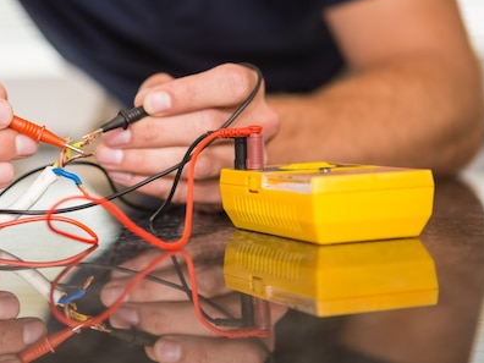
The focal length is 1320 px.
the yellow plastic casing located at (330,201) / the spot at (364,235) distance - 3.7cm
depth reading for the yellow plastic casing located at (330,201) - 66.8cm
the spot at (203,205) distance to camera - 81.9cm
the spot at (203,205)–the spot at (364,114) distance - 21.6cm
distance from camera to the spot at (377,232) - 69.3cm
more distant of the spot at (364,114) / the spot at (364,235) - The spot at (364,114)
